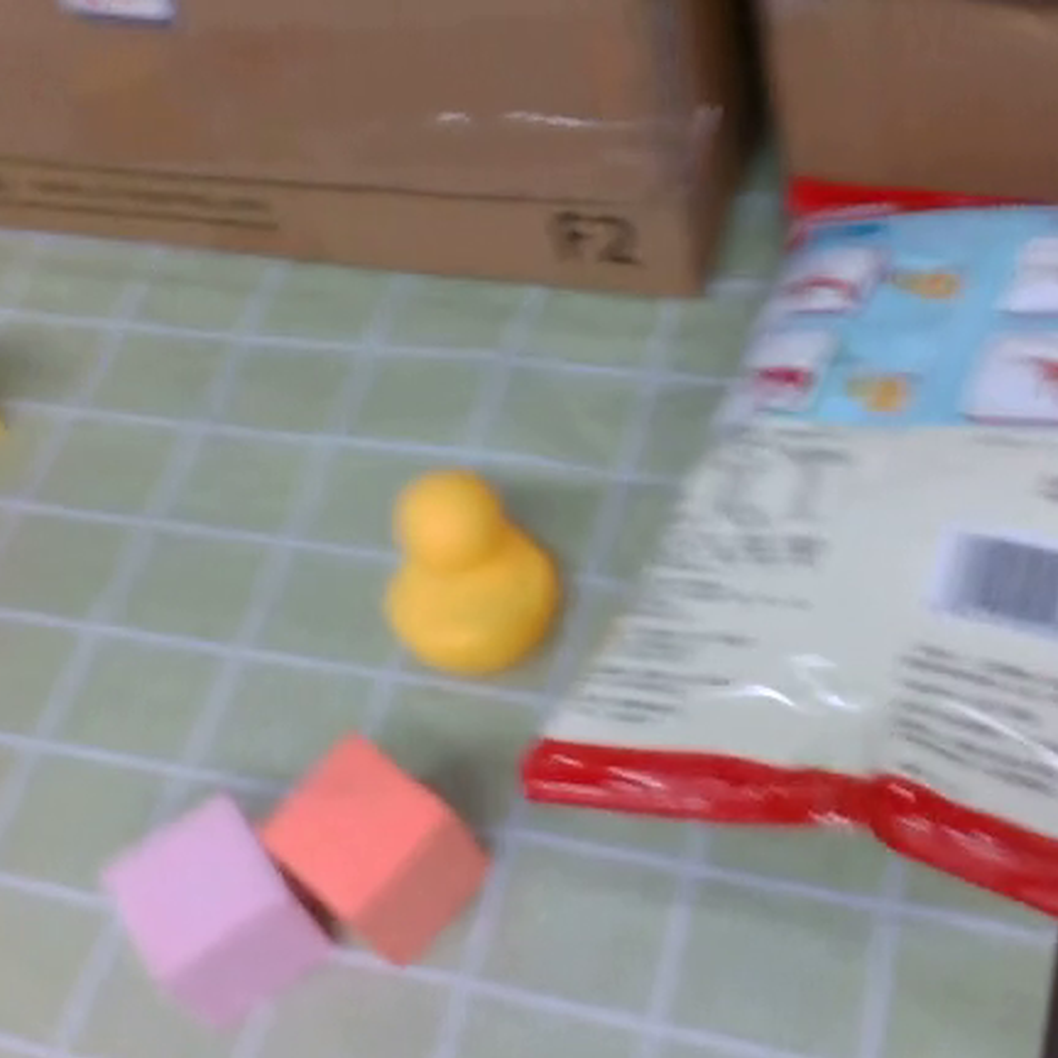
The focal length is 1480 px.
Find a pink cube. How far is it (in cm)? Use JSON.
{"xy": [221, 931], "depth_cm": 33.9}
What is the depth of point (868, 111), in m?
0.42
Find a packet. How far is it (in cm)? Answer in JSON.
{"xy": [934, 618], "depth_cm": 32.2}
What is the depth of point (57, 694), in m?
0.43
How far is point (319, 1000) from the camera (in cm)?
36.4
